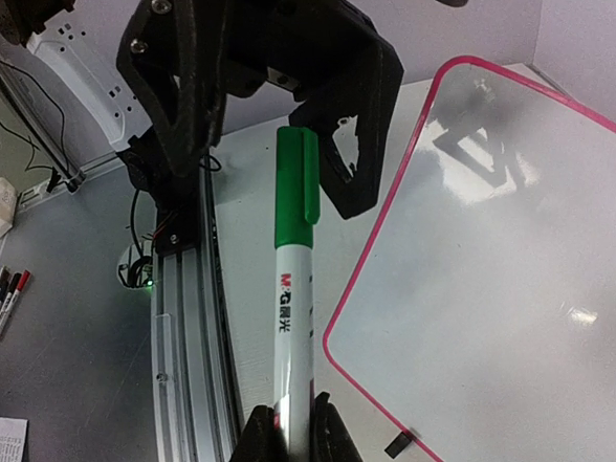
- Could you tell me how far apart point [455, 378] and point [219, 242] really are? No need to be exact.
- approximately 0.36 m
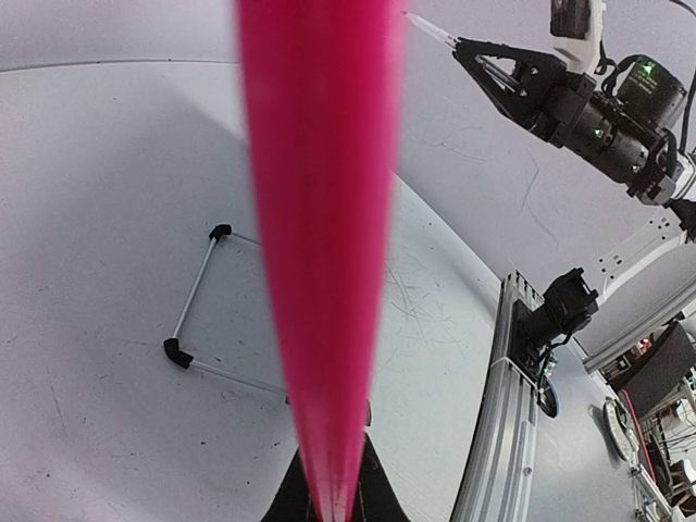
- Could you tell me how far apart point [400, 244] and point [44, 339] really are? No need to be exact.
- approximately 0.48 m
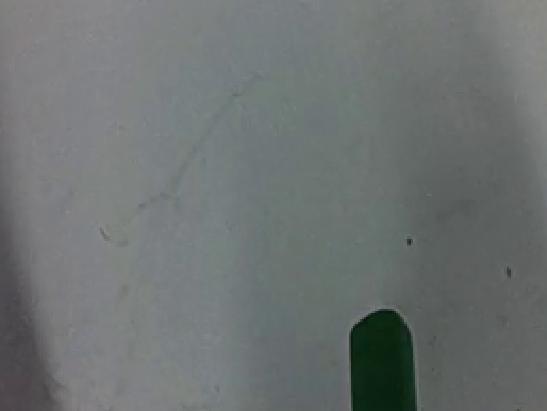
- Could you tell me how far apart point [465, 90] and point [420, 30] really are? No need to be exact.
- approximately 0.03 m
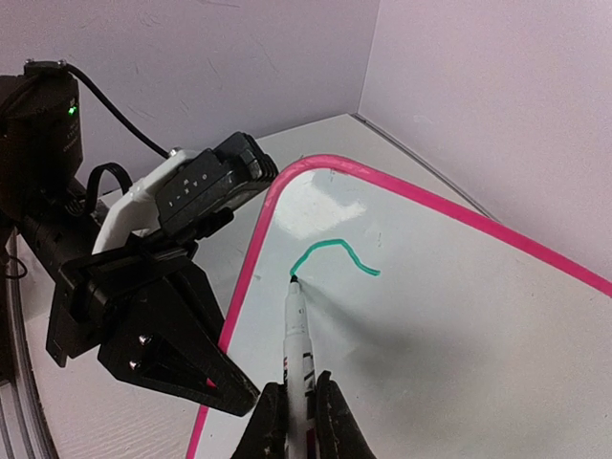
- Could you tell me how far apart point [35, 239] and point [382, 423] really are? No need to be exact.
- approximately 0.21 m
